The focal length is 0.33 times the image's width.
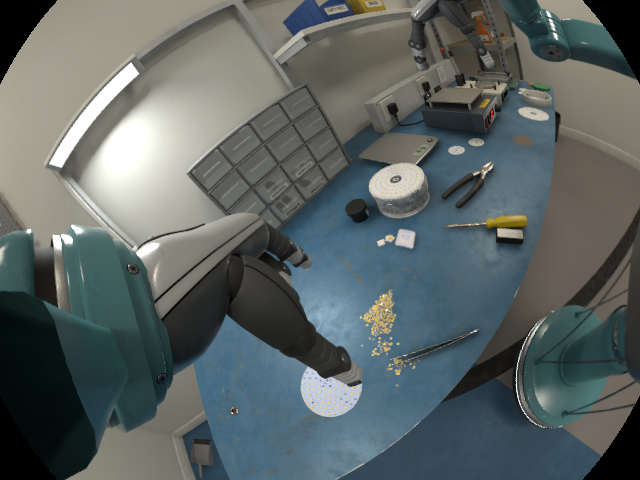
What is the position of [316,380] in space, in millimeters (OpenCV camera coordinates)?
(-6, 226, 293)

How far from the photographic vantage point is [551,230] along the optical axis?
0.734 m

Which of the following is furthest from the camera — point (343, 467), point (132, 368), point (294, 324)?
point (343, 467)

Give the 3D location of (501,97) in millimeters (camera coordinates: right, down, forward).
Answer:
(660, -518, 452)

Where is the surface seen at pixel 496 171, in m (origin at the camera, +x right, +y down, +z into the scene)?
(0.405, -0.157, 0.357)

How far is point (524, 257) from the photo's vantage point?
234 mm

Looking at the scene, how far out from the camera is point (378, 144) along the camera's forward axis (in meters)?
0.637

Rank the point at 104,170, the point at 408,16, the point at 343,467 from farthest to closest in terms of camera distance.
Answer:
the point at 408,16 → the point at 104,170 → the point at 343,467

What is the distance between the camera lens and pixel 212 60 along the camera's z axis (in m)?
0.443

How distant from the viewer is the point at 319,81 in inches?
25.76

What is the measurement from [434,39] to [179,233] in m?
1.695

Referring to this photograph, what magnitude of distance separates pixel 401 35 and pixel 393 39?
0.092 meters

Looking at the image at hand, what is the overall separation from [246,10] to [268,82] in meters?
0.291

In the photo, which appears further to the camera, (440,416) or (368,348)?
(440,416)

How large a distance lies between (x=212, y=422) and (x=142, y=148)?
752 millimetres

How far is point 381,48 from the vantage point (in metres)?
0.698

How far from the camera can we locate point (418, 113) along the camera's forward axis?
0.704m

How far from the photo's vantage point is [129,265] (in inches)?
1.59

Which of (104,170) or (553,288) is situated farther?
(553,288)

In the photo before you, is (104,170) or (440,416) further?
(440,416)

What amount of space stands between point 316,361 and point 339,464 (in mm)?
268

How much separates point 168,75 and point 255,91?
30.0 cm

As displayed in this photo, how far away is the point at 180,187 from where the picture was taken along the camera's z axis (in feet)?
1.867
